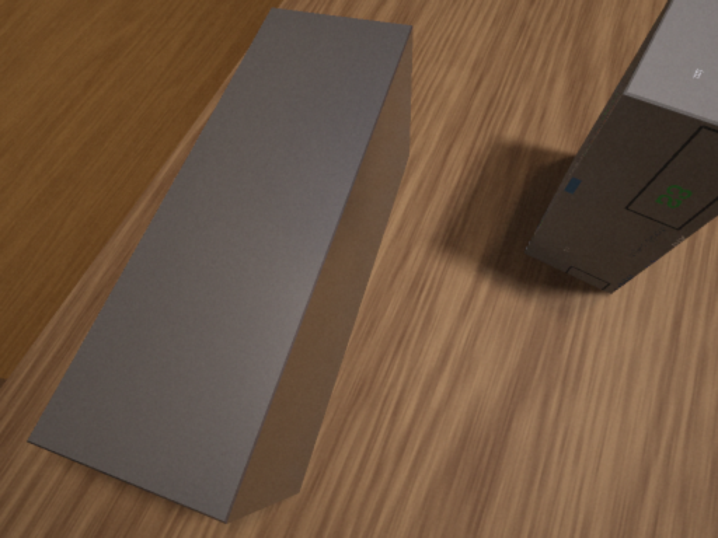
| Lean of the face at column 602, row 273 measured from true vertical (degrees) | 0 |
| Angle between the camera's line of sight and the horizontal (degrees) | 66 |
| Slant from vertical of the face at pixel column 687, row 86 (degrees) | 90 |
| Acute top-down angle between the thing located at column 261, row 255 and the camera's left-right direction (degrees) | 72 |
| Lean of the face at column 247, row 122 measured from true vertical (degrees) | 90 |
